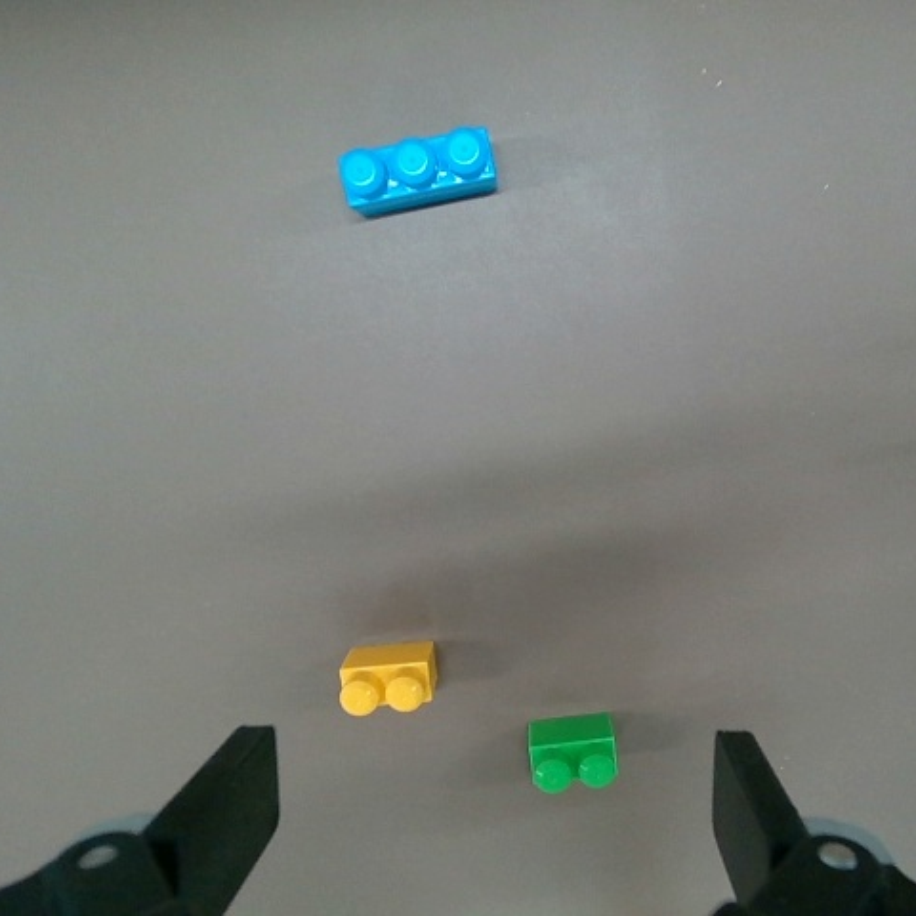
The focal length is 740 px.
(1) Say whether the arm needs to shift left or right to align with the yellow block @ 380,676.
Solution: To grasp the yellow block @ 380,676, the jaws have to slide left.
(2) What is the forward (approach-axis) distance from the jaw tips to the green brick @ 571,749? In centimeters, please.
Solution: The approach depth from the fingertips to the green brick @ 571,749 is about 36.1 centimeters.
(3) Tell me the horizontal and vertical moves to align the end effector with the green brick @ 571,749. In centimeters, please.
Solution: To center the green brick @ 571,749 on the tool axis, the gripper moves 2.8 centimeters to the right and 17.7 centimeters down.
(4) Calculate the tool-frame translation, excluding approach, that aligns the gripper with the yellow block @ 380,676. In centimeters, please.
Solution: The sideways and vertical offset from the gripper's axis to the yellow block @ 380,676 is 10.6 centimeters to the left and 11.6 centimeters down.
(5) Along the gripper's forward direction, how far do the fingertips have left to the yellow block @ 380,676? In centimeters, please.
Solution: Along the gripper's pointing direction, the yellow block @ 380,676 lies ahead of the fingertips by 34.5 centimeters.
